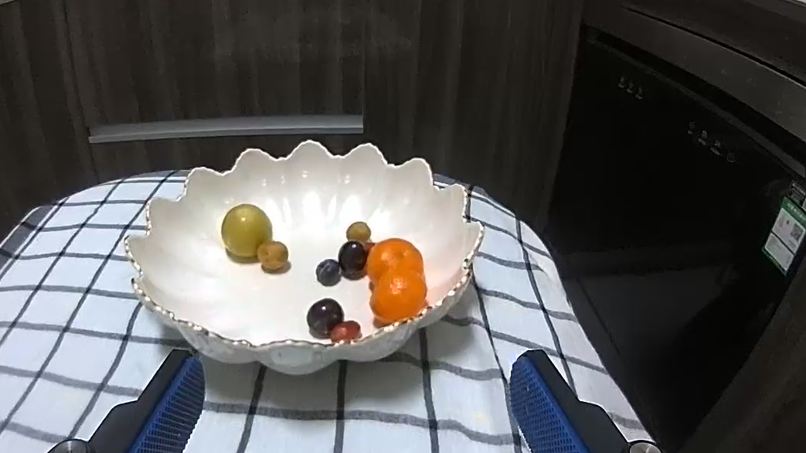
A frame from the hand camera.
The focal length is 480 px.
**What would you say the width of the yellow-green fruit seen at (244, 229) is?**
1.7 in

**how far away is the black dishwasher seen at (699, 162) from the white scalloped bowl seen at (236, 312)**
21.5 in

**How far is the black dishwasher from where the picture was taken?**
18.6 in

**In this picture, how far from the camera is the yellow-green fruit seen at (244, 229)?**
16.2 in

